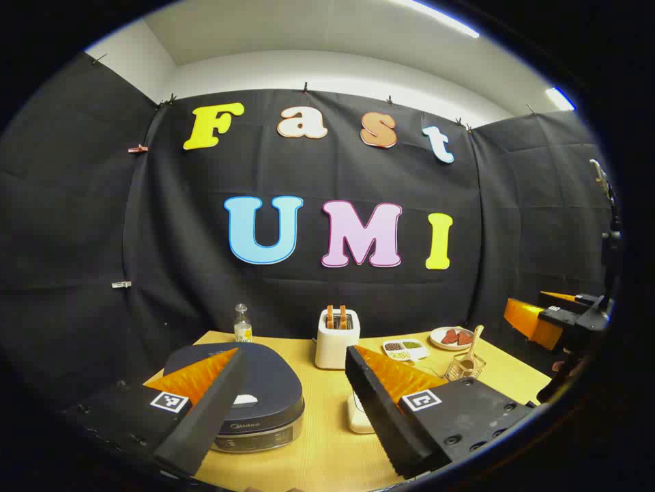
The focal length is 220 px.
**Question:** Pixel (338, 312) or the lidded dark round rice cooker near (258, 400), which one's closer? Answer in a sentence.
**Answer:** When the lidded dark round rice cooker near (258, 400) and pixel (338, 312) are compared by distance to the camera, the closer is the lidded dark round rice cooker near (258, 400).

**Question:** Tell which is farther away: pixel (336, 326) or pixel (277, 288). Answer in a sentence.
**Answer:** Out of pixel (336, 326) and pixel (277, 288), the one further from the camera is pixel (277, 288).

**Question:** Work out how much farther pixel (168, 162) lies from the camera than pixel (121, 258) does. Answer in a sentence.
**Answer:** Compared with pixel (121, 258), pixel (168, 162) is farther from the lens by 14 cm.

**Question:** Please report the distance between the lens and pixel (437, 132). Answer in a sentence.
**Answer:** By my estimate, pixel (437, 132) is 99 cm from the camera.

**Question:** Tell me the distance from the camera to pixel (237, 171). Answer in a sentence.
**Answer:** From the lens, pixel (237, 171) is about 86 cm away.

